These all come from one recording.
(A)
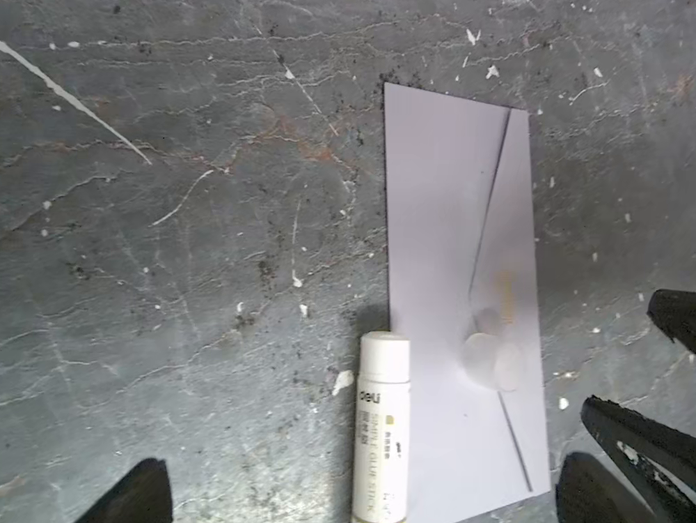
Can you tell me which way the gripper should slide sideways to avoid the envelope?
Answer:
Left
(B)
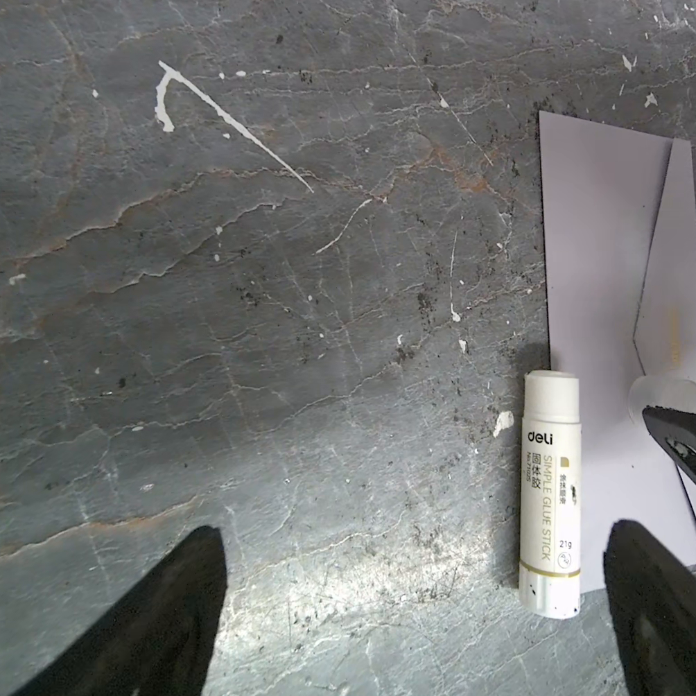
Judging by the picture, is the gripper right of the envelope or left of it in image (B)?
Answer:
Left
